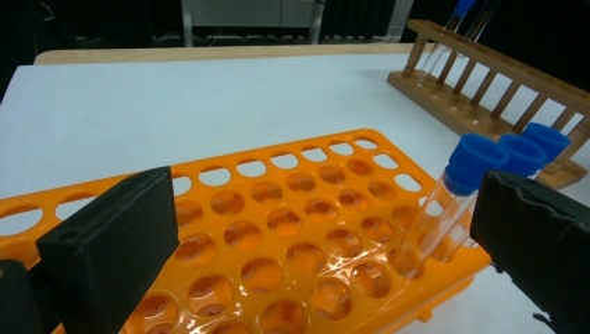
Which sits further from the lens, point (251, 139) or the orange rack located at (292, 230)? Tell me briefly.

point (251, 139)

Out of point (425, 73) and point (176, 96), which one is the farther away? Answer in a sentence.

The more distant is point (425, 73).

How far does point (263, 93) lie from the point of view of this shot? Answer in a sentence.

Its depth is about 358 millimeters.

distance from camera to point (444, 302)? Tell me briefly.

Roughly 187 millimeters.

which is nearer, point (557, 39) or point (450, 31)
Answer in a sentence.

The nearer one is point (450, 31).

